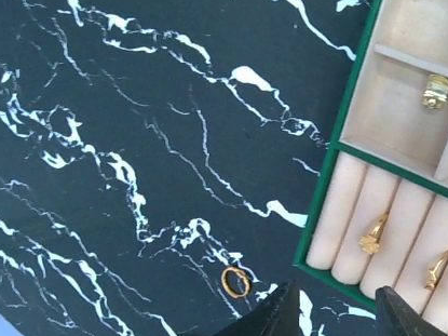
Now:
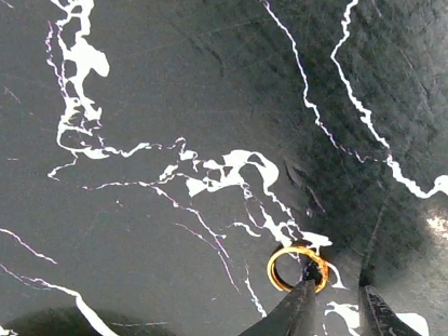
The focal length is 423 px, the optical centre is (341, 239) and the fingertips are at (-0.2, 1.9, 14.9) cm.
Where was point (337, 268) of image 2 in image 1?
[251, 270]
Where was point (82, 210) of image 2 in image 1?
[152, 269]
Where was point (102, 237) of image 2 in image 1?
[162, 281]
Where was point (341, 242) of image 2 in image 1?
[246, 253]
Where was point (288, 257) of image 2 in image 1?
[230, 274]
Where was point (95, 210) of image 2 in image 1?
[156, 267]
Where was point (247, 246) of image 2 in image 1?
[212, 269]
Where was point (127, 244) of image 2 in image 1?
[171, 282]
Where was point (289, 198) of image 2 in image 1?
[217, 236]
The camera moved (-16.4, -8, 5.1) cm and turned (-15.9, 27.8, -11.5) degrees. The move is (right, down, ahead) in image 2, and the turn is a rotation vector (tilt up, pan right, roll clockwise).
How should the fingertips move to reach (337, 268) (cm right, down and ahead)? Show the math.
Match in image 1: (251, 270)
Lens distortion: small
With the camera's turn undone = (251, 270) rotated by (15.9, -27.8, 11.5) degrees = (-11, 91)
Disparity in x = -11 − 337 = -348 px
Pixels from centre = -11 − 341 = -352 px
Depth = (focal length × move right − pixels from centre × move ahead) / disparity = (423 × (-16.4) − (-352) × 5.1) / (-348) = (-6937.2 − (-1795.2)) / (-348) = -5142 / (-348) = 14.8 cm
Right of the camera = (x − centre x) × depth / focal length = (337 − 341) × 14.8 / 423 = -0.1 cm
Down from the camera = (y − centre y) × depth / focal length = (268 − 239) × 14.8 / 423 = 1.0 cm
From the fingertips = (right, down, depth) − fingertips = (-0.1, 1.0, 14.8) − (-0.2, 1.9, 14.9) = (0.1, -0.9, -0.1) cm
Between the fingers? maybe
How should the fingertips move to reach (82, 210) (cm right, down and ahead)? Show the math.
Match in image 1: (152, 269)
Lens distortion: small
With the camera's turn undone = (152, 269) rotated by (15.9, -27.8, 11.5) degrees = (-205, 45)
Disparity in x = -205 − 82 = -287 px
Pixels from centre = -205 − 341 = -546 px
Depth = (focal length × move right − pixels from centre × move ahead) / disparity = (423 × (-16.4) − (-546) × 5.1) / (-287) = (-6937.2 − (-2784.6)) / (-287) = -4152.6 / (-287) = 14.5 cm
Right of the camera = (x − centre x) × depth / focal length = (82 − 341) × 14.5 / 423 = -8.9 cm
Down from the camera = (y − centre y) × depth / focal length = (210 − 239) × 14.5 / 423 = -1.0 cm
From the fingertips = (right, down, depth) − fingertips = (-8.9, -1.0, 14.5) − (-0.2, 1.9, 14.9) = (-8.7, -2.9, -0.4) cm
Between the fingers? no
